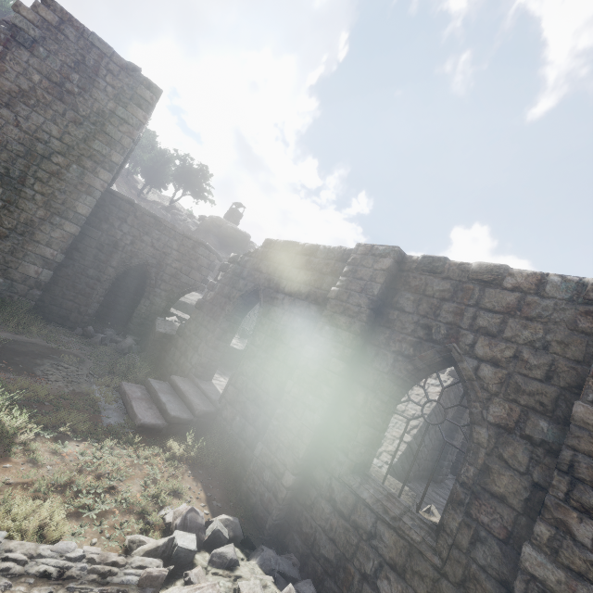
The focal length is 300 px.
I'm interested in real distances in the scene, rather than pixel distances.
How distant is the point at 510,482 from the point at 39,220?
51.0ft

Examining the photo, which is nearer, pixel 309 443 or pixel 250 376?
pixel 309 443

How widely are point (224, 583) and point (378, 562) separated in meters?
2.62

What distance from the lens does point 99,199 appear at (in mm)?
12922

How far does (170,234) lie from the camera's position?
48.2 ft

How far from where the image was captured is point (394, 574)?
16.0ft

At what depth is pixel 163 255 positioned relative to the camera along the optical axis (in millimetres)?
14695

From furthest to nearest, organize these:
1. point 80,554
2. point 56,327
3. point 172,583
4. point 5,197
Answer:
point 56,327 → point 5,197 → point 172,583 → point 80,554

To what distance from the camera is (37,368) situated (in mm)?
8469

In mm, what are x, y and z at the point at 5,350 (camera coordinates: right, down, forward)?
(-8400, 1562, 8547)

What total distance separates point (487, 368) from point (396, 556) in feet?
11.6

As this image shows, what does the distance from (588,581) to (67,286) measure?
16.7 meters

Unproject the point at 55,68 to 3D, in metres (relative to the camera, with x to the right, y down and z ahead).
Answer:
(-8.67, -8.21, 10.66)

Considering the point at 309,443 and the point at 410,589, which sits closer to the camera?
the point at 410,589

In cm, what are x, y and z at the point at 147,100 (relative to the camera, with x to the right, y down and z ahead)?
(-616, -812, 1229)

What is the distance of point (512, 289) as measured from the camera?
5.44m

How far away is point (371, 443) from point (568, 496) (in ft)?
10.1

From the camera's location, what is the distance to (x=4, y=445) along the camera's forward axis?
17.6 ft

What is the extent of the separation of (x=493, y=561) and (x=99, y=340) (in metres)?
14.1

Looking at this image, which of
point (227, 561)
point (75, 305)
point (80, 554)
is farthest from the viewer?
point (75, 305)

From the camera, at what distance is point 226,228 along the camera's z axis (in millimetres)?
36219

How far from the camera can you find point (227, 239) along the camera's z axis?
3697 centimetres
